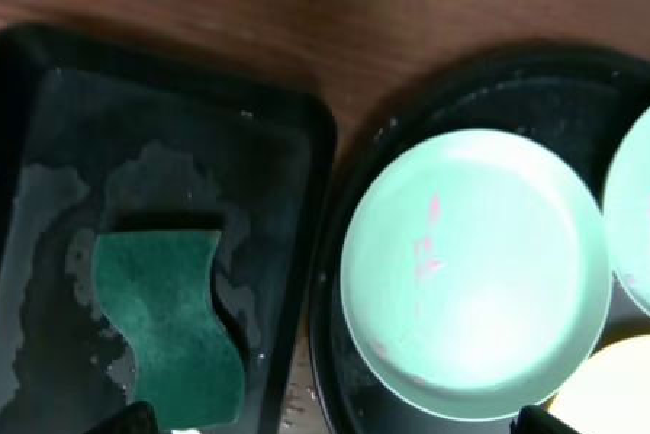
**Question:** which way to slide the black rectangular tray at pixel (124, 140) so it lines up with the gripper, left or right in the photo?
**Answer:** Right

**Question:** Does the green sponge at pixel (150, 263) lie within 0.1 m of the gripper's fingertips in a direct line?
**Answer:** No

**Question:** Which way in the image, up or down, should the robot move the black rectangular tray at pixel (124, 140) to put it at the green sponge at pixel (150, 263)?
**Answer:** Down

